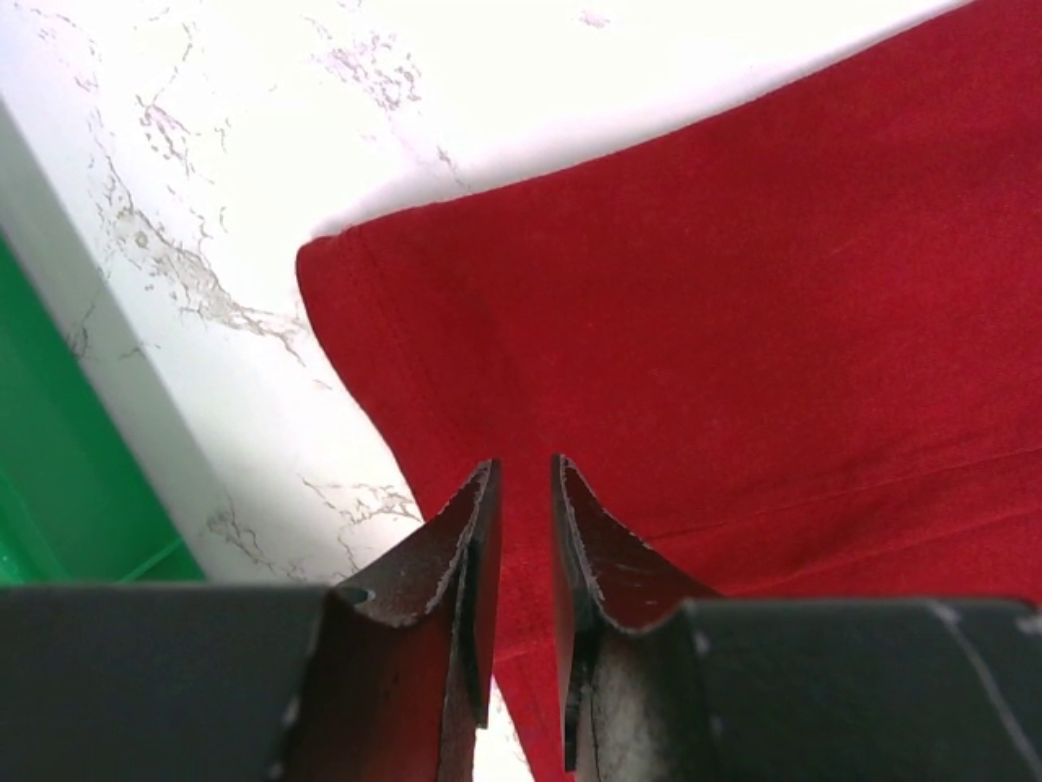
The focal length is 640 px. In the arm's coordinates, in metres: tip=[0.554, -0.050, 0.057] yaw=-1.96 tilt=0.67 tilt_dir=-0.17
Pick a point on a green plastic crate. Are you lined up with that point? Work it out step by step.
Green plastic crate: at (82, 514)
Going straight down, the gripper lands at: (545, 429)
Error right in the picture: about -0.126 m
Error up in the picture: about -0.020 m
Picture right, in the arm's axes = (cos(yaw), sin(yaw)) = (cos(-1.96), sin(-1.96)) = (-0.379, -0.925)
Picture up, in the arm's axes = (-sin(yaw), cos(yaw)) = (0.925, -0.379)
Move = error right * picture right + error up * picture up = -0.126 * (-0.379, -0.925) + (-0.020) * (0.925, -0.379) = (0.029, 0.124) m
Target = tip + move = (0.554, -0.050) + (0.029, 0.124) = (0.583, 0.074) m
Distance to move = sqrt(0.029^2 + 0.124^2) = 0.127 m
Lined up (within 0.02 m)? 0.127 >= 0.02, so no
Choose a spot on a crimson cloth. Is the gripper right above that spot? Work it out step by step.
Crimson cloth: at (766, 313)
Going straight down, the gripper lands at: (545, 429)
Error right in the picture: about 0.059 m
Error up in the picture: about 0.034 m
Picture right, in the arm's axes = (cos(yaw), sin(yaw)) = (cos(-1.96), sin(-1.96)) = (-0.379, -0.925)
Picture up, in the arm's axes = (-sin(yaw), cos(yaw)) = (0.925, -0.379)
Move = error right * picture right + error up * picture up = 0.059 * (-0.379, -0.925) + 0.034 * (0.925, -0.379) = (0.009, -0.067) m
Target = tip + move = (0.554, -0.050) + (0.009, -0.067) = (0.563, -0.117) m
Distance to move = sqrt(0.009^2 + (-0.067)^2) = 0.068 m
Lined up (within 0.02 m)? 0.068 >= 0.02, so no
